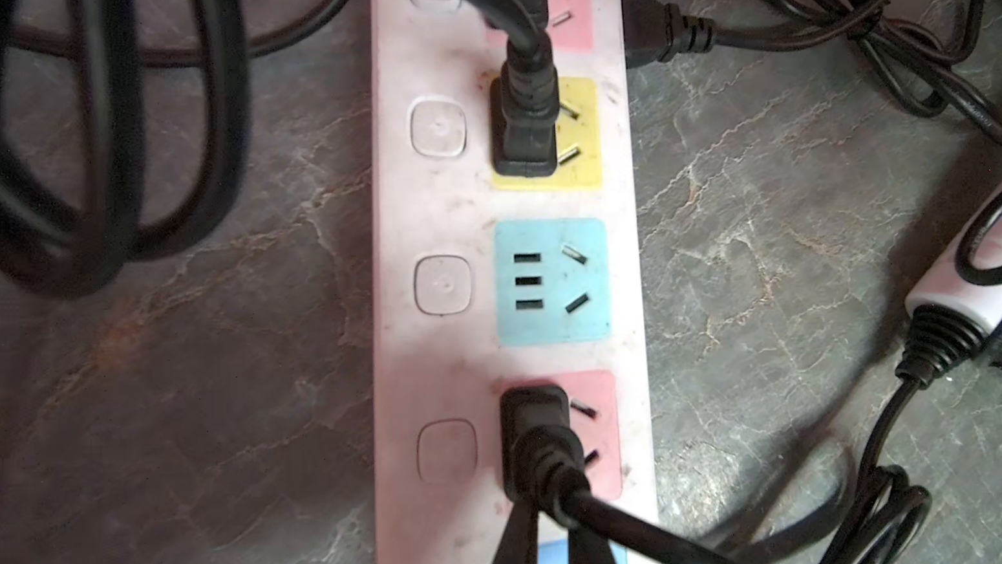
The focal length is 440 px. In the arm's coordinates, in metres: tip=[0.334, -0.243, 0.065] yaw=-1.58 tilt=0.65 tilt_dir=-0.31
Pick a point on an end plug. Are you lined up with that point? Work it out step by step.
End plug: at (532, 433)
Where the gripper would land if it went straight down: (553, 512)
Offset right in the picture ≈ -0.003 m
Offset up in the picture ≈ 0.014 m
Picture right, in the arm's axes = (cos(yaw), sin(yaw)) = (cos(-1.58), sin(-1.58)) = (-0.009, -1.000)
Picture up, in the arm's axes = (-sin(yaw), cos(yaw)) = (1.000, -0.009)
Move = offset right × picture right + offset up × picture up = -0.003 × (-0.009, -1.000) + 0.014 × (1.000, -0.009) = (0.014, 0.003) m
New position = tip + move = (0.334, -0.243) + (0.014, 0.003) = (0.348, -0.240) m
Length of the move = √(0.014² + 0.003²) = 0.014 m
Lined up (within 0.02 m)? 0.014 < 0.02, so yes
